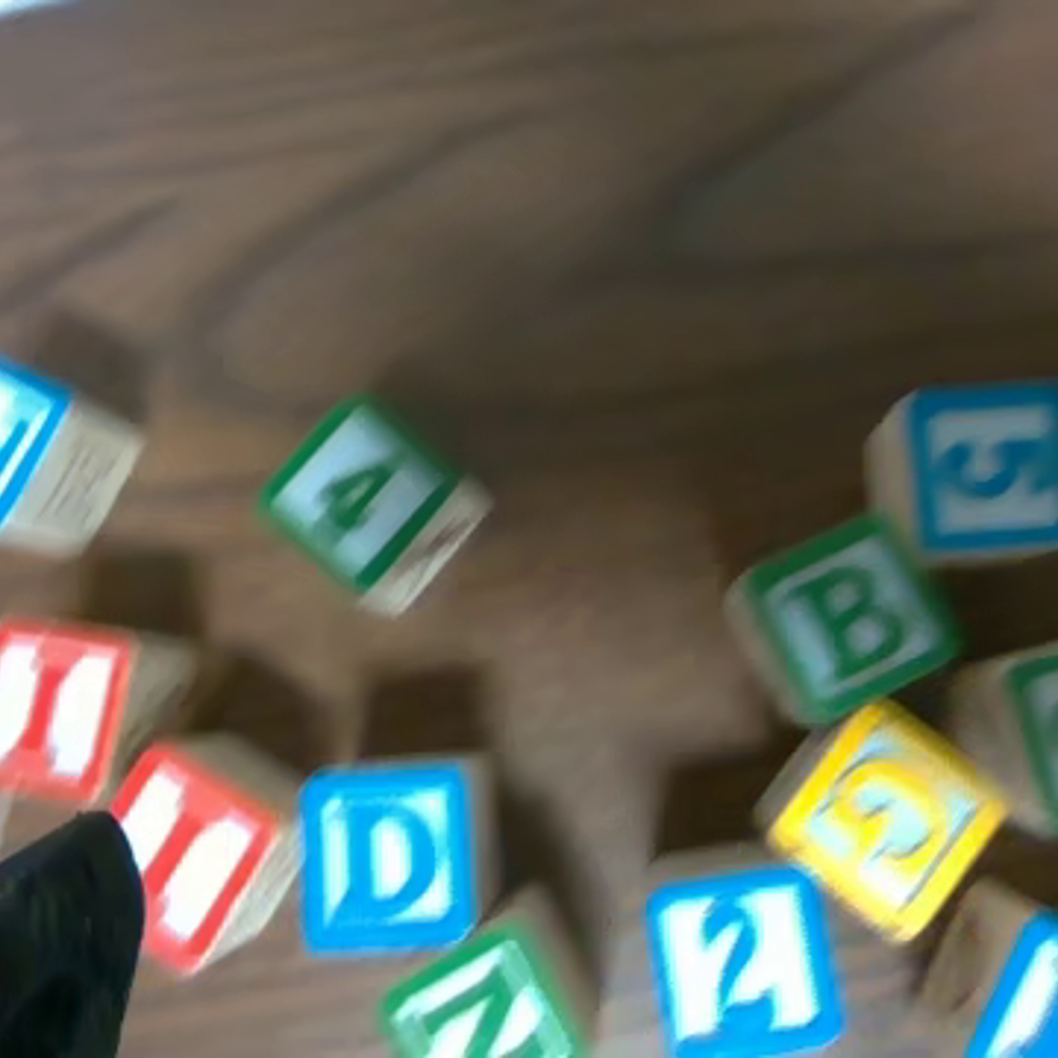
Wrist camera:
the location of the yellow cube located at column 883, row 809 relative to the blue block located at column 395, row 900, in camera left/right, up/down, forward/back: 8.6 cm right, 1.7 cm up and 0.3 cm back
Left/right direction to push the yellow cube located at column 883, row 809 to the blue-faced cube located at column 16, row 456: left.
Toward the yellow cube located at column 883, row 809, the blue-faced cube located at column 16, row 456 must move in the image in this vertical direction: down.
